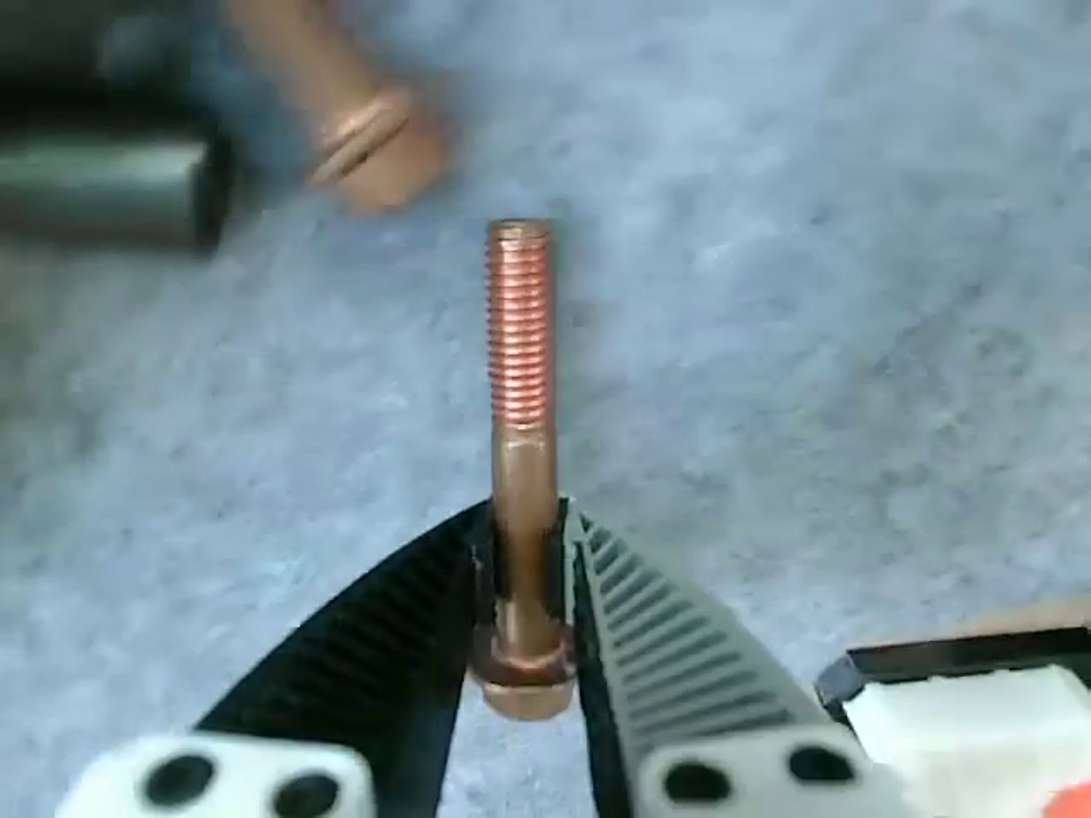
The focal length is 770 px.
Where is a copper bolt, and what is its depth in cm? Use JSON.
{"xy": [520, 655], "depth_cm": 11.8}
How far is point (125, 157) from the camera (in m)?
0.081
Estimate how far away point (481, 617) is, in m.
0.115
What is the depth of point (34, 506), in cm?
12.1
